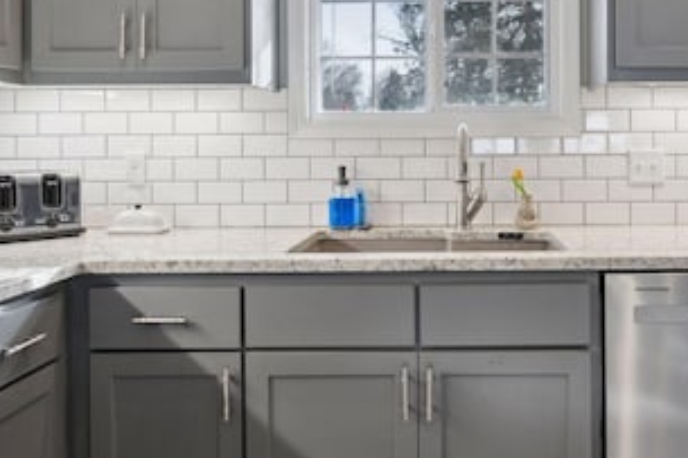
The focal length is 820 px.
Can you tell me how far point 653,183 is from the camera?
8.60 feet

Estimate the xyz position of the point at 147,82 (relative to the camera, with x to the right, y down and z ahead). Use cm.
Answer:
(-57, -44, 247)

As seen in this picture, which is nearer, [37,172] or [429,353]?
[429,353]

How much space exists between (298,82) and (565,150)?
93 cm

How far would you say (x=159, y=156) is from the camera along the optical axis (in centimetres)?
281

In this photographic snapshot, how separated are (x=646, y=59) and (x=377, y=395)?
120cm

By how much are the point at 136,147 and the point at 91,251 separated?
2.07 feet

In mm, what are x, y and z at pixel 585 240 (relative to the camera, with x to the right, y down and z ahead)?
(705, 34, 2323)

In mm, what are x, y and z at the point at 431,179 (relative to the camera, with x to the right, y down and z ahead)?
(301, -169, 2736)

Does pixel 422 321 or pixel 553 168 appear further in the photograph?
pixel 553 168

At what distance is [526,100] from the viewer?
2.73 meters

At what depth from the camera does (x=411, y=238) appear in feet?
8.62

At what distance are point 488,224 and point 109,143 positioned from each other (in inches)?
50.8

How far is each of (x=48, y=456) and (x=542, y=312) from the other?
1224 mm

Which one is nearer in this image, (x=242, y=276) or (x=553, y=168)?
(x=242, y=276)

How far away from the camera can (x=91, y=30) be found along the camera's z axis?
2.45m

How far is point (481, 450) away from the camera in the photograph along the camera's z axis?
6.86 feet

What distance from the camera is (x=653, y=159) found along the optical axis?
8.55ft

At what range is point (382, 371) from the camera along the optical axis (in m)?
2.09

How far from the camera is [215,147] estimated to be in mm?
2797

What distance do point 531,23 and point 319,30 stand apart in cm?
73
